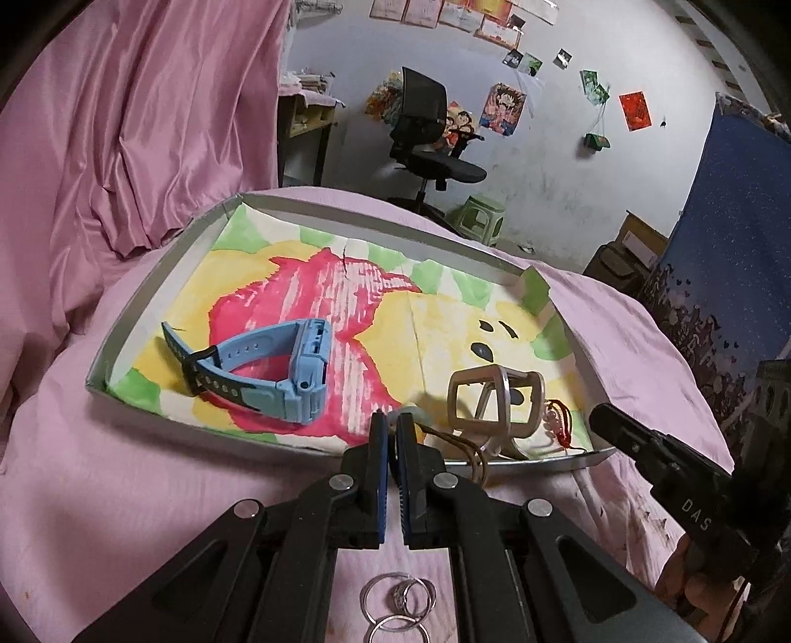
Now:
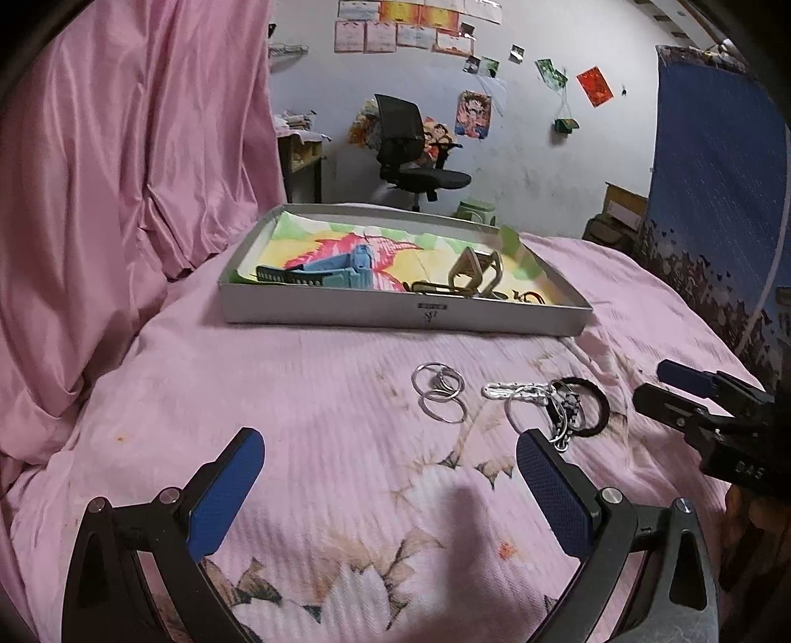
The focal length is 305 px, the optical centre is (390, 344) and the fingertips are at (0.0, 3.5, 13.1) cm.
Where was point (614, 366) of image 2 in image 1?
[626, 526]
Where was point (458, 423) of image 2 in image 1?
out of view
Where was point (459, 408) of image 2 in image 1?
[420, 640]
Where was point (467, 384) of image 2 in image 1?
[441, 596]
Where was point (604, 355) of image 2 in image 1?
[618, 507]
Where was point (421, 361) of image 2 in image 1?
[378, 570]
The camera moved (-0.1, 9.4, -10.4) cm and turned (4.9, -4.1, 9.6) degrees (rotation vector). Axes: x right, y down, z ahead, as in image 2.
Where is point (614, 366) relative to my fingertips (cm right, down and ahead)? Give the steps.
In image 1: (626, 526)
Lens distortion: too large to triangulate
Estimated depth ≈ 22.0 cm
Right of the camera ≈ 20.2 cm
Down from the camera ≈ 2.0 cm
From the fingertips = (right, down, depth) - fingertips = (20.2, 2.0, 22.0) - (0.0, 3.5, 13.1) = (20.2, -1.5, 8.9) cm
Would the fingertips close on that exact spot? no
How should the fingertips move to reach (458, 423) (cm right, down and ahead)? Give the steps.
In image 1: out of view, so can't triangulate
Estimated depth ≈ 16.2 cm
Right of the camera ≈ 3.8 cm
Down from the camera ≈ 4.4 cm
From the fingertips = (right, down, depth) - fingertips = (3.8, 4.4, 16.2) - (0.0, 3.5, 13.1) = (3.8, 0.9, 3.1) cm
Would the fingertips close on that exact spot? no
